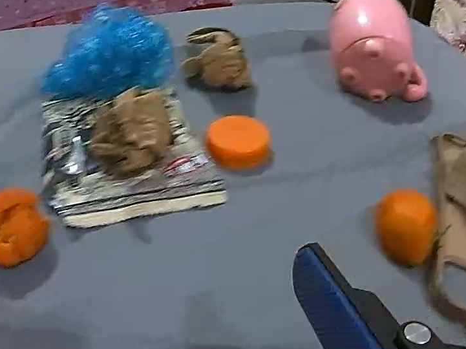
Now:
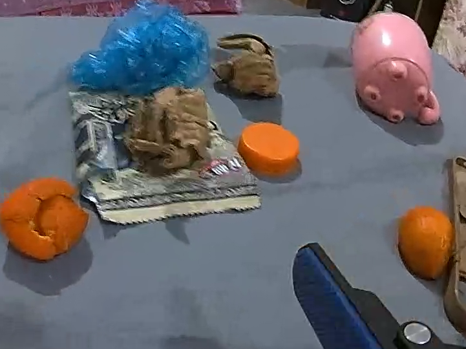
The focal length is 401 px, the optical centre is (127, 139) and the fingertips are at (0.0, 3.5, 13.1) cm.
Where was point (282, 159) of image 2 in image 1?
[251, 151]
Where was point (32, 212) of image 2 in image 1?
out of view
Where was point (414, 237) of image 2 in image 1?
[392, 223]
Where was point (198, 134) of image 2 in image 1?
[155, 134]
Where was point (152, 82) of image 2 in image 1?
[117, 85]
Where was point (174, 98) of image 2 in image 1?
[131, 100]
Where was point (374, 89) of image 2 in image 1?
[352, 70]
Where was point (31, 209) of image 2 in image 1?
out of view
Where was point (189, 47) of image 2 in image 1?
[151, 47]
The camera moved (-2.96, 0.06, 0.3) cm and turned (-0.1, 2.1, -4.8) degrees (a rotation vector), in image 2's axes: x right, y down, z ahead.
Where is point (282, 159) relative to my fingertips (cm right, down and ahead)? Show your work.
In image 1: (251, 151)
Lens distortion: too large to triangulate
Depth by eye ≈ 22.6 cm
Right of the camera ≈ 9.3 cm
Down from the camera ≈ 1.2 cm
Offset = (right, down, depth) - fingertips = (9.3, 1.2, 22.6) - (0.0, 3.5, 13.1) = (9.3, -2.3, 9.5) cm
Would the fingertips close on that exact spot? no
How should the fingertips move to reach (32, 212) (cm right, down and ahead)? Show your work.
In image 1: out of view, so can't triangulate
Depth by eye ≈ 17.3 cm
Right of the camera ≈ -4.2 cm
Down from the camera ≈ 3.3 cm
Offset = (right, down, depth) - fingertips = (-4.2, 3.3, 17.3) - (0.0, 3.5, 13.1) = (-4.2, -0.2, 4.2) cm
Would the fingertips close on that exact spot? no
